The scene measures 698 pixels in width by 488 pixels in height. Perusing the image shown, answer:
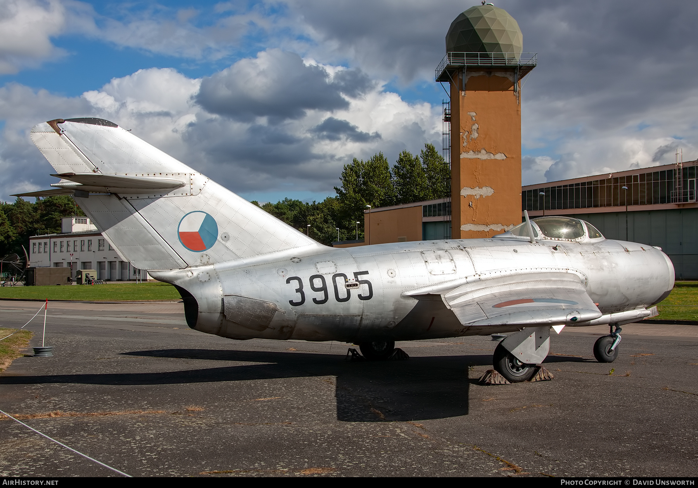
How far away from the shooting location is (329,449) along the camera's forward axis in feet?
18.0

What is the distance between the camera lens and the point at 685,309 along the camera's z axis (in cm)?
2130

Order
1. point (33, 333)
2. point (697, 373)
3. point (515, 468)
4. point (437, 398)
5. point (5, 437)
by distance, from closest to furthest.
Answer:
1. point (515, 468)
2. point (5, 437)
3. point (437, 398)
4. point (697, 373)
5. point (33, 333)

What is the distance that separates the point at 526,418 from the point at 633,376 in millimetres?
3727

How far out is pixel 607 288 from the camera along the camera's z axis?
10211 millimetres

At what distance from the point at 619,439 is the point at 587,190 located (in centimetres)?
5243

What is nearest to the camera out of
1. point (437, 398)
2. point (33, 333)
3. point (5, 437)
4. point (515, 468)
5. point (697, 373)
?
point (515, 468)

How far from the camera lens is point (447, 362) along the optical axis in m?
10.9

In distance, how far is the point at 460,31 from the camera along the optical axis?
3834 cm

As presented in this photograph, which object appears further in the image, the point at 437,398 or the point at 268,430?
the point at 437,398

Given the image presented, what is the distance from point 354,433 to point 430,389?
259 cm

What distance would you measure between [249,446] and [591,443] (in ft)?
12.4

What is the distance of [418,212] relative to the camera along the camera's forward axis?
58.7 m

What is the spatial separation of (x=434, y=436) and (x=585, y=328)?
13013 millimetres

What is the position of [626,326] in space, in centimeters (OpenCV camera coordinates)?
(953, 282, 1755)

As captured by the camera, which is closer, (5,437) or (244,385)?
(5,437)

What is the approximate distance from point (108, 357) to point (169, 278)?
4911 mm

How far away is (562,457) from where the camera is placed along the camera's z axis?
17.1ft

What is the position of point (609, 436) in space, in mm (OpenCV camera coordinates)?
(3012, 2226, 5898)

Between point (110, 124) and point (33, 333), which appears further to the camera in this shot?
point (33, 333)

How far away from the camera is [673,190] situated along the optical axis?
160 ft

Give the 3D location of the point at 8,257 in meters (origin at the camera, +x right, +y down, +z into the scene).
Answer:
(-52.20, 2.08, 78.25)

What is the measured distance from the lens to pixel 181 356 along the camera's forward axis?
12.1 m
